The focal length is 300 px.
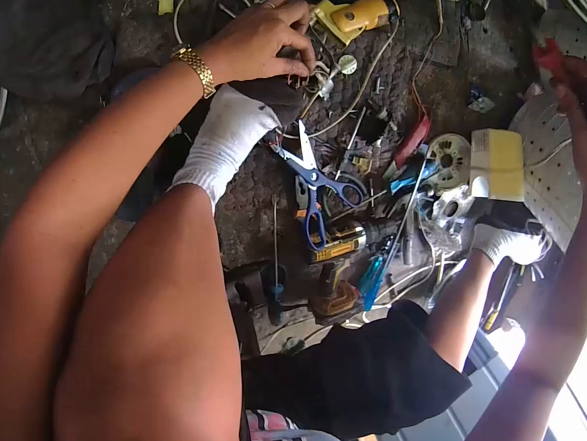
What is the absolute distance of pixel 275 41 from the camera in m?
0.275

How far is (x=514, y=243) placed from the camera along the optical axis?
0.589 meters

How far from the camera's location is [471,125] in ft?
1.766

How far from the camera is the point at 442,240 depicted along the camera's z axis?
652 mm

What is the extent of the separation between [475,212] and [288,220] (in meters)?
0.482

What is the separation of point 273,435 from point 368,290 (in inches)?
19.52

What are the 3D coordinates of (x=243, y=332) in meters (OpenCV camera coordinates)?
(-0.097, 0.224, 0.570)

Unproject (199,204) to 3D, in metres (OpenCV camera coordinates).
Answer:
(-0.096, -0.017, 0.300)

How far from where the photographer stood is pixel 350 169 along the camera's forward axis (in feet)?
1.754

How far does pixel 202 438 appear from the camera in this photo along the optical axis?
0.103m

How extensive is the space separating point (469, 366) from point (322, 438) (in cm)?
68.7

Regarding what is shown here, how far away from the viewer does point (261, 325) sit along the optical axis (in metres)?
0.717

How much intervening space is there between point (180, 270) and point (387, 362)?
0.371 m

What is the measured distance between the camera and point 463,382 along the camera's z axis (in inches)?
14.82

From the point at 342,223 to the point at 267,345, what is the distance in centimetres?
38.6

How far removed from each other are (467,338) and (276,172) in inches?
18.00

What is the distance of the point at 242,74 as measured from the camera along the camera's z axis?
28.2 centimetres

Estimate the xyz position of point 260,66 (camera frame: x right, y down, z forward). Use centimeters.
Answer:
(-3.1, -16.0, 28.5)
